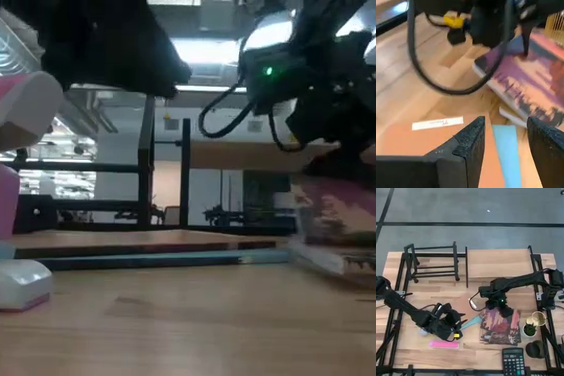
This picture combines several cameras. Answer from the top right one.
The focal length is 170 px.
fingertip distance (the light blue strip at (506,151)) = 14 cm
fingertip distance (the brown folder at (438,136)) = 17 cm
